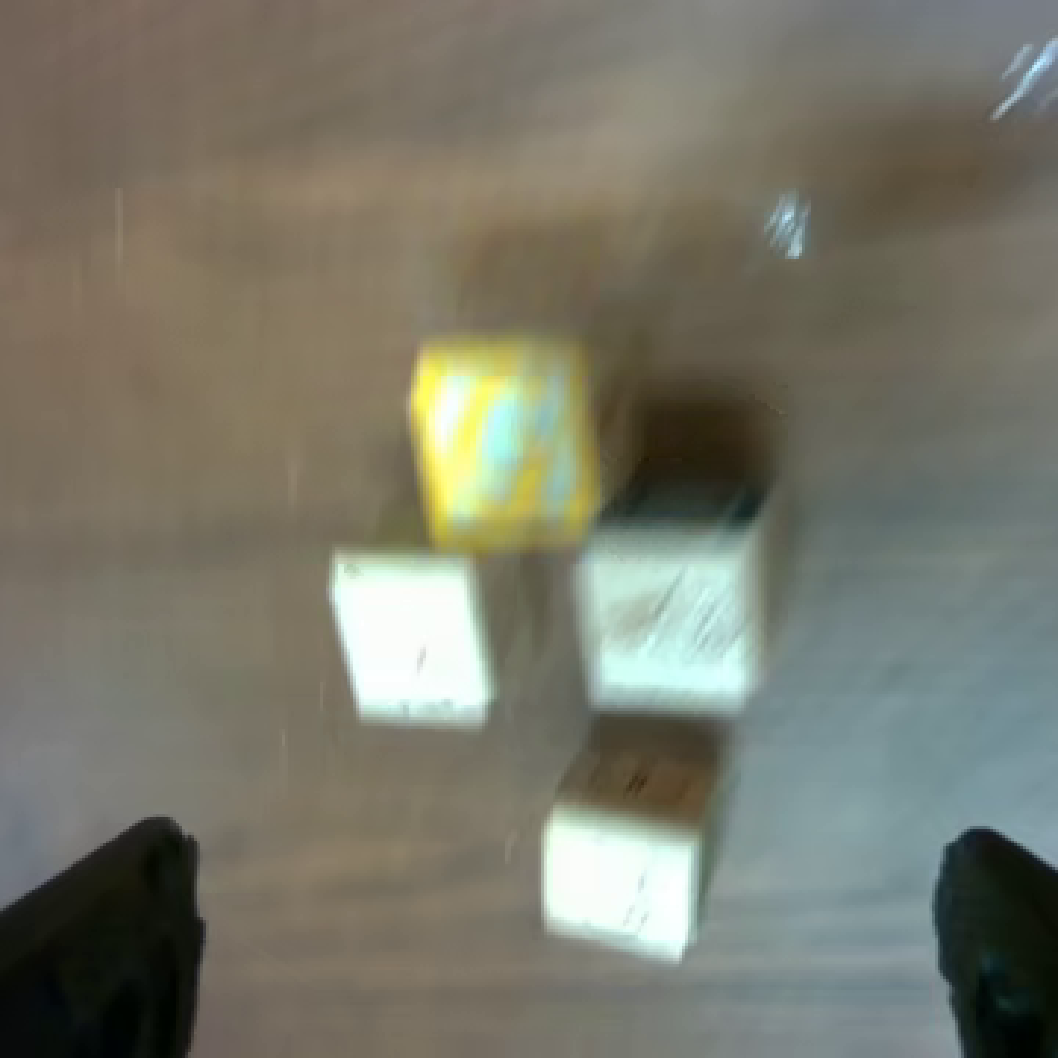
Operator: The lettered cube at (630, 821) to the yellow cube at (504, 386), how far?
(A) 0.05 m
(B) 0.09 m
Robot: B
Operator: Does the yellow cube at (504, 386) surpass 0.02 m in width?
(A) Yes
(B) No
Robot: A
Operator: Checking: how far is the lettered cube at (630, 821) from my camera right now?
(A) 0.19 m
(B) 0.11 m
Robot: A
